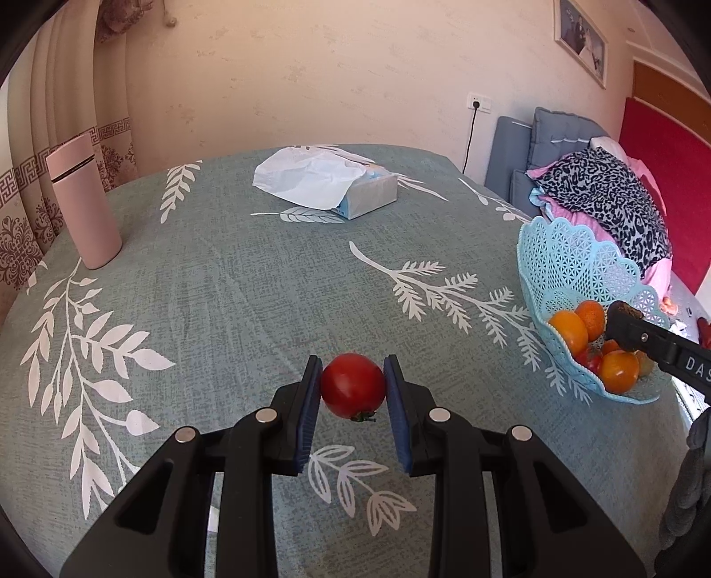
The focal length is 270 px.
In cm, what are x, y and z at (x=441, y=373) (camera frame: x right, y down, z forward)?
(6.1, 5.4, 17.4)

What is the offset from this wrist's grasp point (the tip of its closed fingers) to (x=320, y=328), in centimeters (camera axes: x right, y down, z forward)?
(-2.3, -1.0, 6.5)

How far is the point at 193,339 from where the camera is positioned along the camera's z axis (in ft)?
0.580

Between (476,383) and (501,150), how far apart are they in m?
1.509

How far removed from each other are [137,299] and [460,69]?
1.437 m

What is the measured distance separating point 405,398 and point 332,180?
0.245m

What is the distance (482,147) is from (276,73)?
1106 millimetres

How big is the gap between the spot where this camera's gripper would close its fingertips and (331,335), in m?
0.064

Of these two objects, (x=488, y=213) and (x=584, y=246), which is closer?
(x=584, y=246)

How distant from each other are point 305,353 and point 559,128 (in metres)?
1.710

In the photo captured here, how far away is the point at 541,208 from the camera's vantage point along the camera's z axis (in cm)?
113.2

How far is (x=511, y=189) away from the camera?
1219mm

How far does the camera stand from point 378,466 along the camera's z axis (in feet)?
0.422

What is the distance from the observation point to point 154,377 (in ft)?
0.487

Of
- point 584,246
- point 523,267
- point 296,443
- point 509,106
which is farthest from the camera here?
point 509,106

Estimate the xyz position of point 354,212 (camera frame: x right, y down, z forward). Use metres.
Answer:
(0.002, -0.092, 0.299)

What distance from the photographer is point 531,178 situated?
3.661 ft

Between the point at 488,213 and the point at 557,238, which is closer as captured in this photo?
the point at 557,238

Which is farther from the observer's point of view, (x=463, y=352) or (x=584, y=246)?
(x=584, y=246)

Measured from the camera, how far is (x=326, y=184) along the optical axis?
27.5 centimetres

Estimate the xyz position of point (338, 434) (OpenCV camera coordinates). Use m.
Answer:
(-0.008, 0.080, 0.142)

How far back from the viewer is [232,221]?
0.289m

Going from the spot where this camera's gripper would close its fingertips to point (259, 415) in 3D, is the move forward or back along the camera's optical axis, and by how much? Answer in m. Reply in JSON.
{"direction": "back", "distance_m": 0.052}

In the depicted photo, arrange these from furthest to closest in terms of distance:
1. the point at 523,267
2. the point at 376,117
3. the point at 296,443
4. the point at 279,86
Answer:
the point at 376,117
the point at 279,86
the point at 523,267
the point at 296,443

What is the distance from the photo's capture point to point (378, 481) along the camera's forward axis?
0.122m

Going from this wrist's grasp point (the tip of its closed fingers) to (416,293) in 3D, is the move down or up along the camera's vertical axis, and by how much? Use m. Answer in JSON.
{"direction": "up", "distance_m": 0.035}
